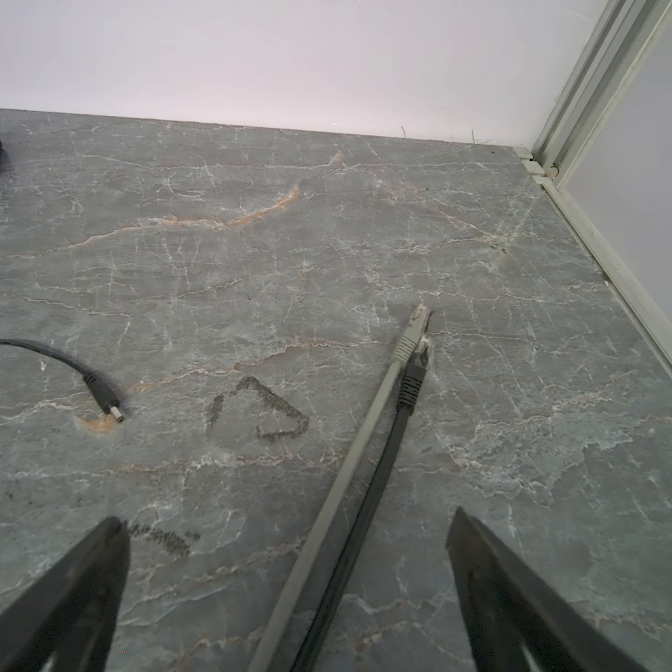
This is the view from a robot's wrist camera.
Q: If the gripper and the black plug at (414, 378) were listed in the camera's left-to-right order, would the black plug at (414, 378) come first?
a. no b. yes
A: a. no
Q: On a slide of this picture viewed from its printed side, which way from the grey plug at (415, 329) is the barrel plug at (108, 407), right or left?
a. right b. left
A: b. left
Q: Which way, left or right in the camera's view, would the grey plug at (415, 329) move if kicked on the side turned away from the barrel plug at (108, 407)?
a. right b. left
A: b. left
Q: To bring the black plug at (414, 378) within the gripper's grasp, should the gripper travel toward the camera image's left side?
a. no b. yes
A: a. no
